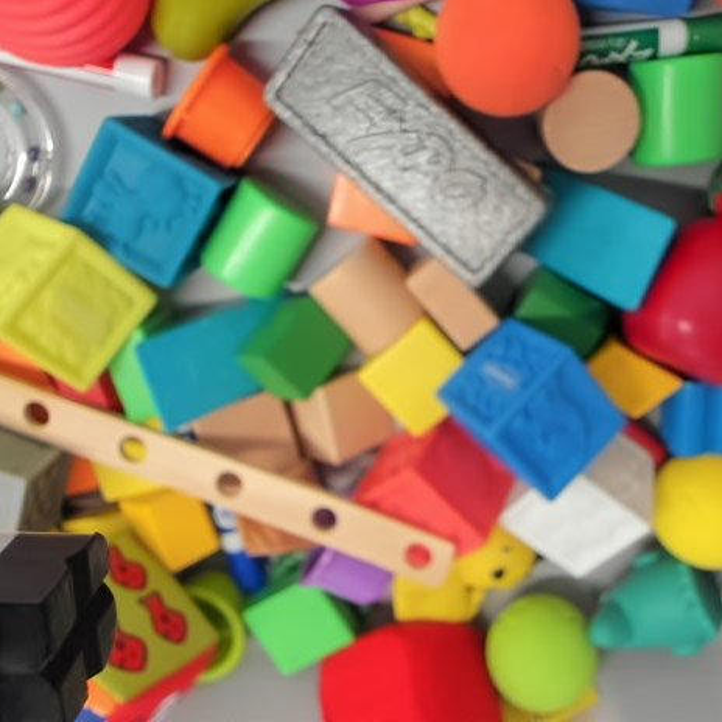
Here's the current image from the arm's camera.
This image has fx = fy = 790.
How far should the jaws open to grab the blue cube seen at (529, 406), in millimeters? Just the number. 75
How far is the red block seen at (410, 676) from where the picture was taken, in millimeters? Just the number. 410
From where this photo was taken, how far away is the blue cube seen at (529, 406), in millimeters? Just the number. 338
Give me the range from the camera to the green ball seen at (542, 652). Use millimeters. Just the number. 420
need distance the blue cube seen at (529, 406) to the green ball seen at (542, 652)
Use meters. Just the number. 0.16
